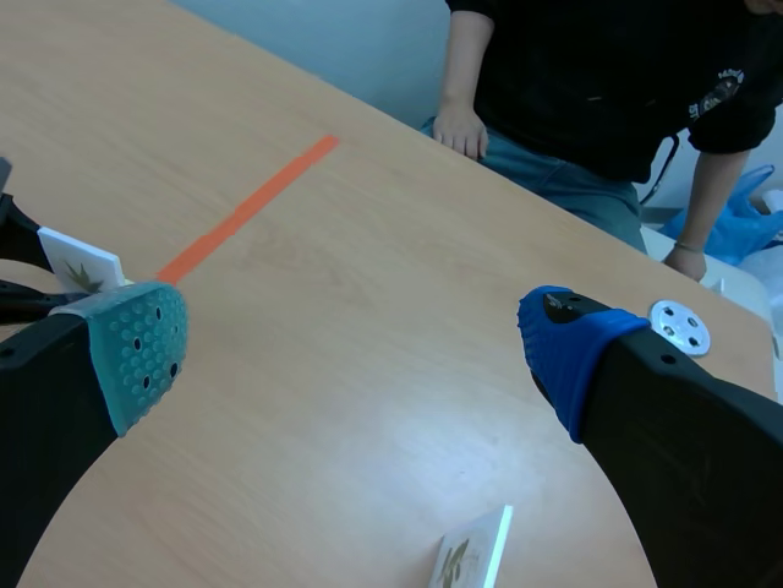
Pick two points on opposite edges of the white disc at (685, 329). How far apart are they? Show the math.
Actual size ≈ 7.9 cm
Edge pixels: (653, 305), (708, 347)
Size in pixels = √((708 - 653)² + (347 - 305)²) = 69 px
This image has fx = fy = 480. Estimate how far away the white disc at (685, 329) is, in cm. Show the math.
Depth = focal length · actual size / size in pixels = 480 · 7.9 / 69 = 55.0 cm
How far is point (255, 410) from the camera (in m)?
0.374
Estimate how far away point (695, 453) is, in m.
0.069
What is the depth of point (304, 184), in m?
0.543
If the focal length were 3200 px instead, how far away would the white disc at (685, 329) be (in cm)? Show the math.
Depth = focal length · actual size / size in pixels = 3200 · 7.9 / 69 = 366.4 cm
